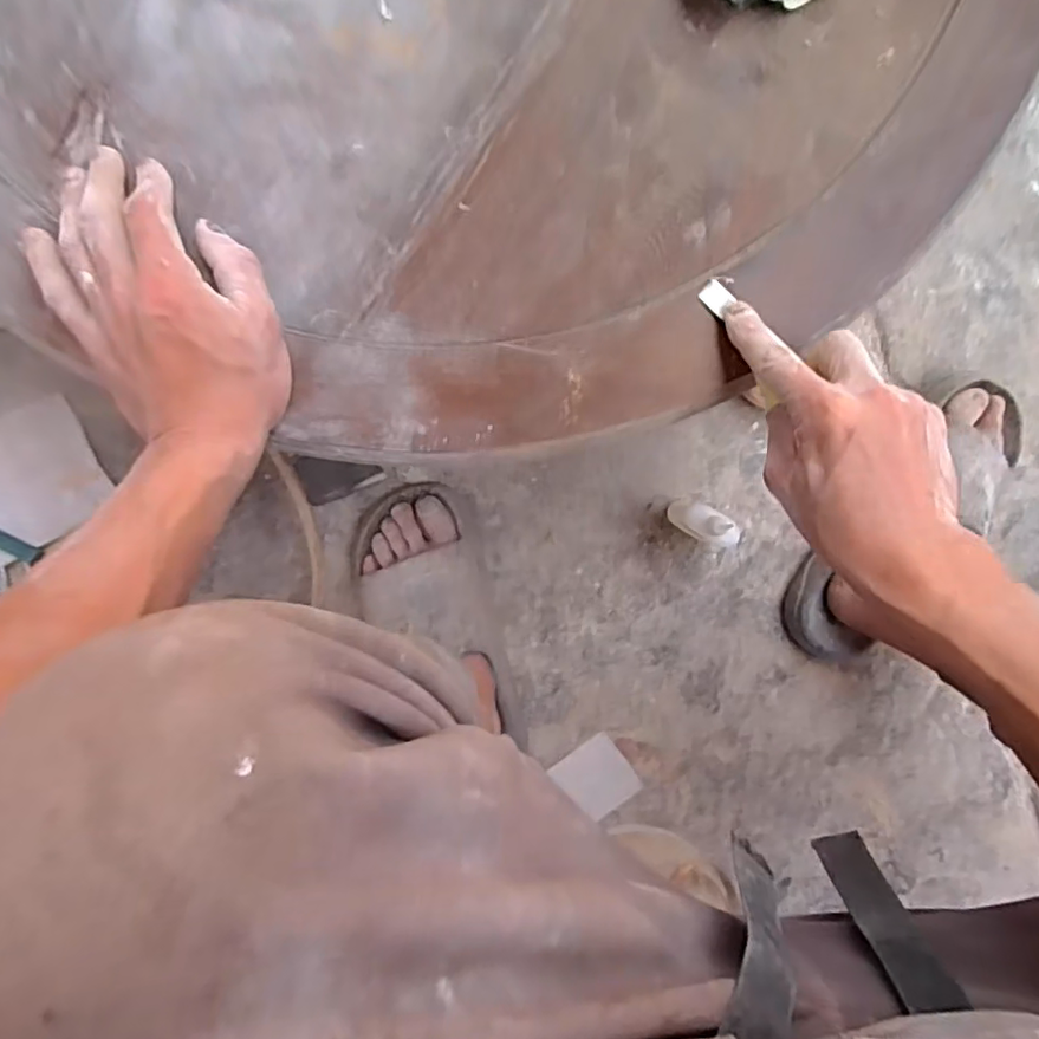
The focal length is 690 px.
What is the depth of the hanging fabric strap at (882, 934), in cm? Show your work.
Opposite edges: (824, 835), (942, 1013)
True size ≈ 11.6 cm
Apparent size = √((942 − 824)² + (1013 − 835)²) = 214 px
Distance = focal length × true size ÷ apparent size = 690 × 11.6 ÷ 214 = 37.4 cm
